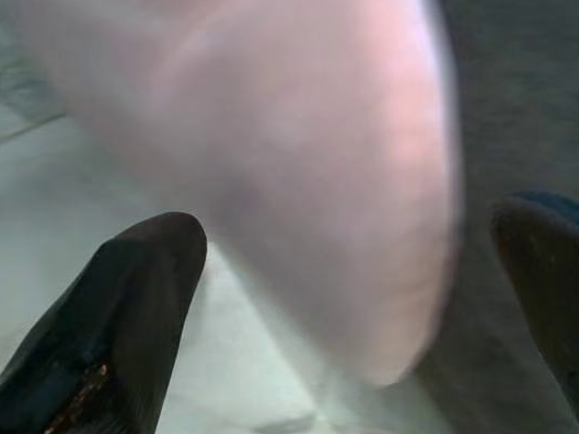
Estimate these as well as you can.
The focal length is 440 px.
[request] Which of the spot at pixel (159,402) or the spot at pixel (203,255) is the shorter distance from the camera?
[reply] The spot at pixel (159,402)
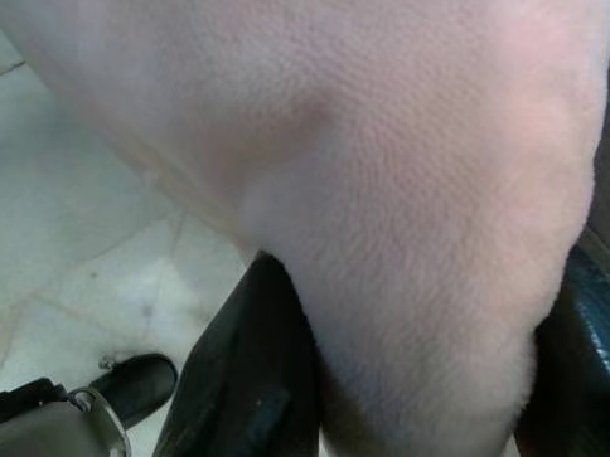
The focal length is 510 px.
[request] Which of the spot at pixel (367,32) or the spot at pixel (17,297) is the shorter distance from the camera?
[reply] The spot at pixel (367,32)
